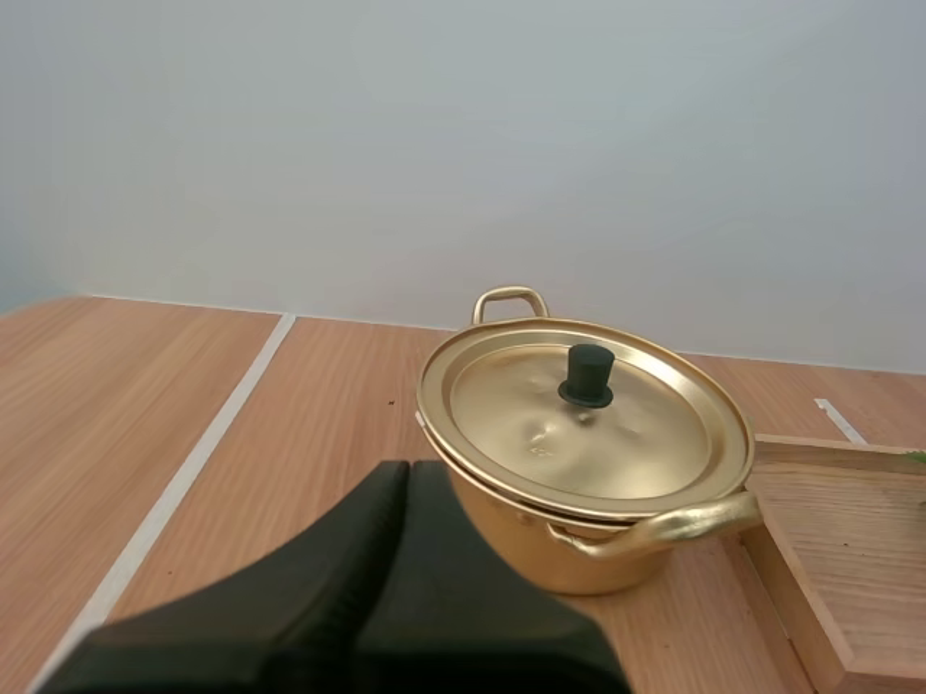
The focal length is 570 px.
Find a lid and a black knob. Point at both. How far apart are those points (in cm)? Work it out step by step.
Lid: at (576, 418), depth: about 27.0 cm
Black knob: at (583, 389), depth: about 27.8 cm
Gap in the image plane: about 1.4 cm
Depth gap = 27.8 - 27.0 = 0.8 cm
Straight-line distance = sqrt(gap in the image plane^2 + depth gap^2) = sqrt(1.4^2 + 0.8^2) = 1.6 cm
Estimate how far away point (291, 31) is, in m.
0.384
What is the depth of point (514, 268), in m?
0.469
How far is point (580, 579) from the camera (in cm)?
25.4
